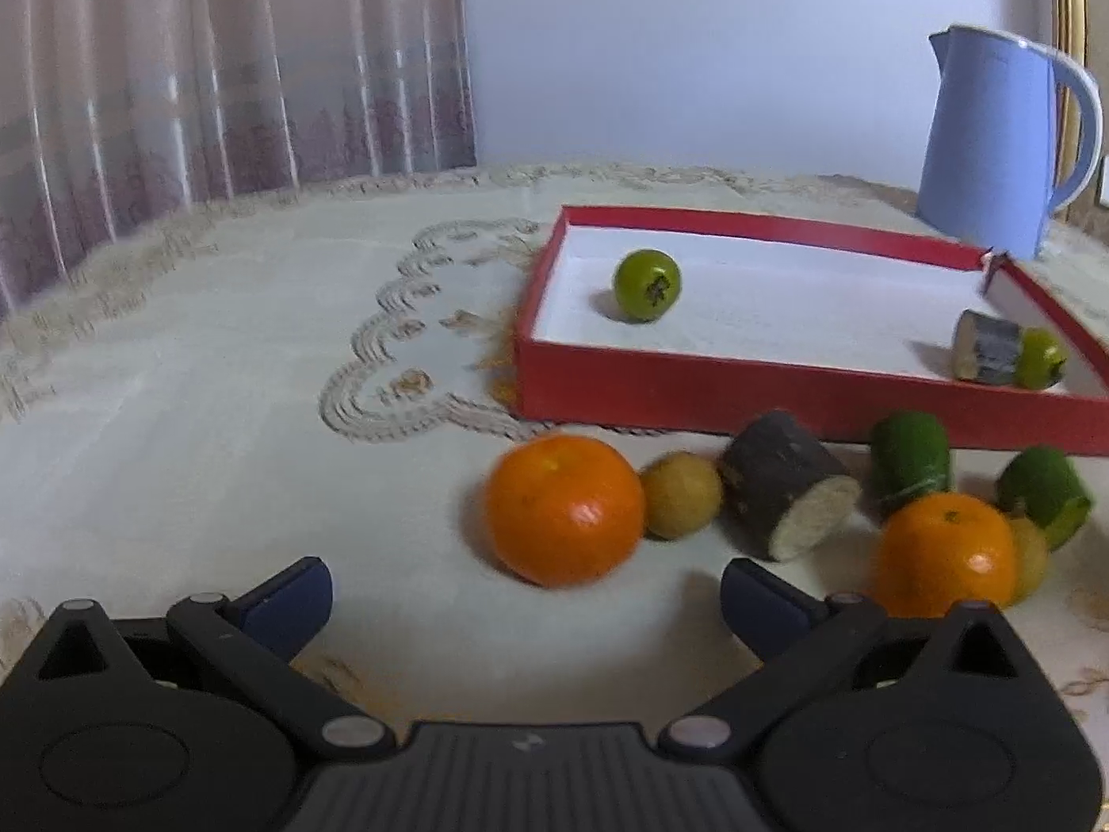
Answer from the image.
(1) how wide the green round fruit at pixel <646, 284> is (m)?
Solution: Best guess: 0.033 m.
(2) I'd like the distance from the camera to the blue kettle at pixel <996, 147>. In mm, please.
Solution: The depth is 389 mm.
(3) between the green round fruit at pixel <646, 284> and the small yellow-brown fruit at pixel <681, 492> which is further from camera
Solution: the green round fruit
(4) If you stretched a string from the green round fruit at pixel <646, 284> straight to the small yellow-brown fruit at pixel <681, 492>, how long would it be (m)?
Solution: My estimate is 0.136 m.
